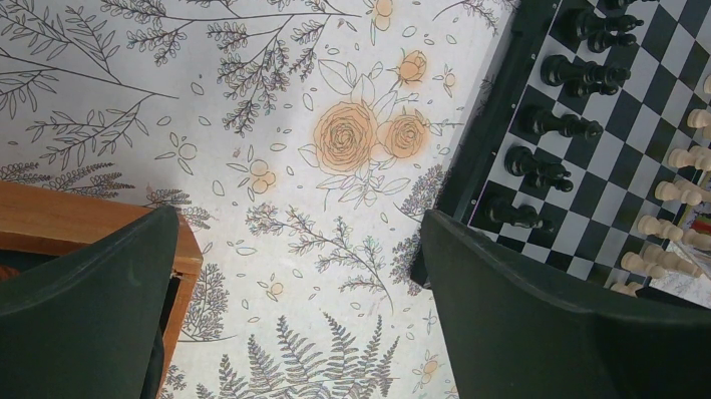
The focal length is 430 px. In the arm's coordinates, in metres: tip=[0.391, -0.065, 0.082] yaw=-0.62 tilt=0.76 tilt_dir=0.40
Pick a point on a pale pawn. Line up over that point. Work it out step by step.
Pale pawn: pixel (666, 192)
Where the gripper would land: (235, 168)
Offset right in the picture ~ 0.359 m
Offset up in the picture ~ -0.054 m
Picture right, in the arm's axes = (cos(yaw), sin(yaw)) = (cos(-0.62), sin(-0.62)) = (0.814, -0.581)
Picture up, in the arm's axes = (-sin(yaw), cos(yaw)) = (0.581, 0.814)
Move = offset right * picture right + offset up * picture up = 0.359 * (0.814, -0.581) + (-0.054) * (0.581, 0.814) = (0.261, -0.253) m
Goal = tip + move = (0.391, -0.065) + (0.261, -0.253) = (0.652, -0.318) m
Distance to move = sqrt(0.261**2 + (-0.253)**2) = 0.363 m
Lined up before the move (within 0.02 m)? 0.363 >= 0.02, so no
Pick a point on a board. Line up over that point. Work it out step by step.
Board: pixel (616, 165)
Where the gripper would land: (235, 168)
Offset right in the picture ~ 0.293 m
Offset up in the picture ~ -0.024 m
Picture right, in the arm's axes = (cos(yaw), sin(yaw)) = (cos(-0.62), sin(-0.62)) = (0.814, -0.581)
Picture up, in the arm's axes = (-sin(yaw), cos(yaw)) = (0.581, 0.814)
Move = offset right * picture right + offset up * picture up = 0.293 * (0.814, -0.581) + (-0.024) * (0.581, 0.814) = (0.225, -0.190) m
Goal = tip + move = (0.391, -0.065) + (0.225, -0.190) = (0.616, -0.255) m
Distance to move = sqrt(0.225**2 + (-0.190)**2) = 0.294 m
Lined up before the move (within 0.02 m)? 0.294 >= 0.02, so no
